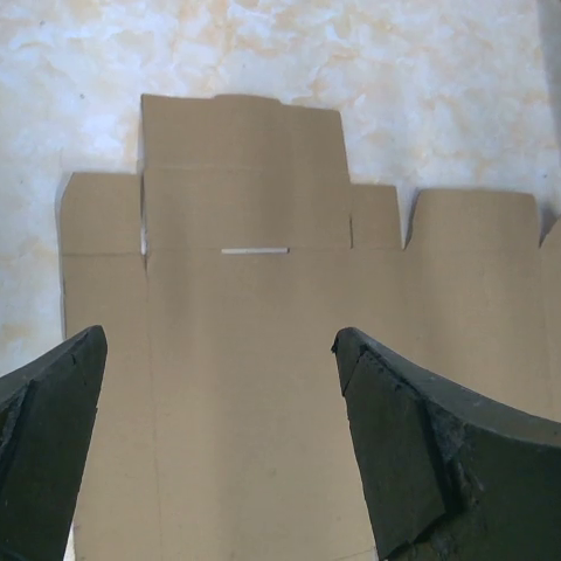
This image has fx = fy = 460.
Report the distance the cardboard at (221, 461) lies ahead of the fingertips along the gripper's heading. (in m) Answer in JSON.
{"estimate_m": 0.04}

